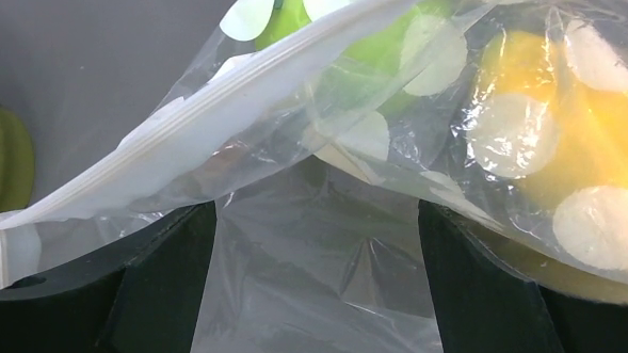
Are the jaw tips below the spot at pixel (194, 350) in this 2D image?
no
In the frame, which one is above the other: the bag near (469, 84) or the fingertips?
the bag near (469, 84)
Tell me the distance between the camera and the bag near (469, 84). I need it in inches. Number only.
5.3
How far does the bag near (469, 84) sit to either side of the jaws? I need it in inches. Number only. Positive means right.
2.0
